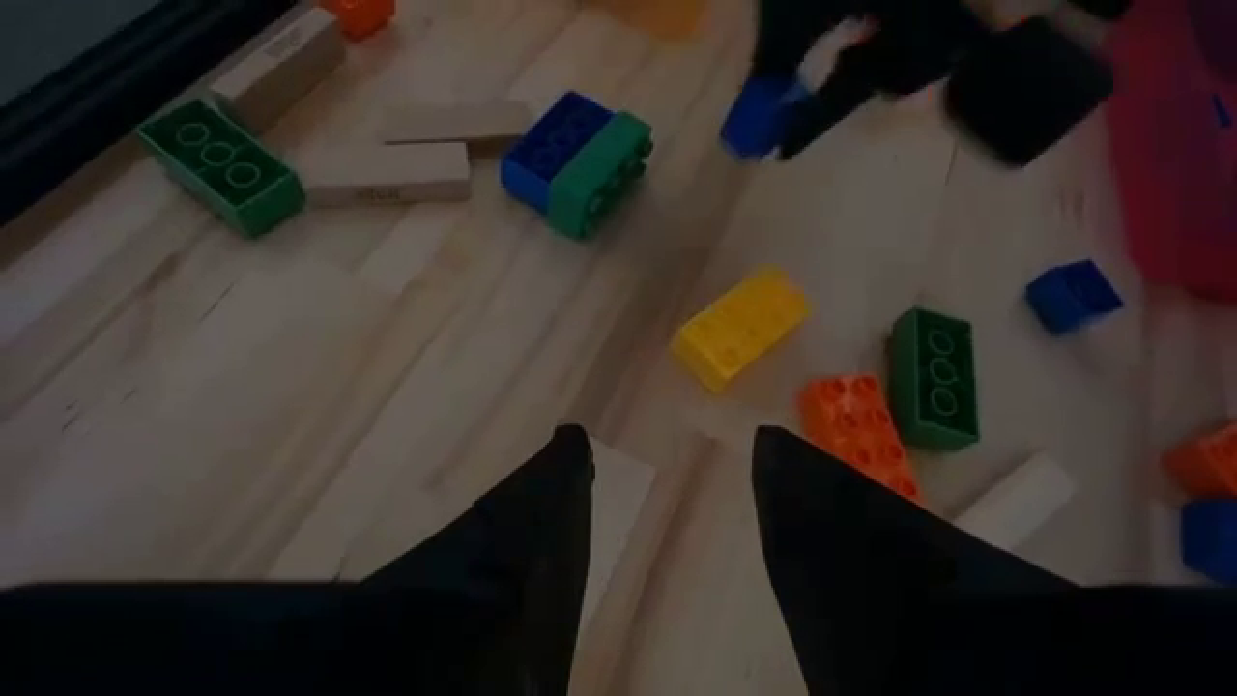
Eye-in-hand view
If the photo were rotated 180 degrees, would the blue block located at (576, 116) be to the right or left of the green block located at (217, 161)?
left

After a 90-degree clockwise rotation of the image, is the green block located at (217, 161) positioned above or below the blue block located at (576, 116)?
above

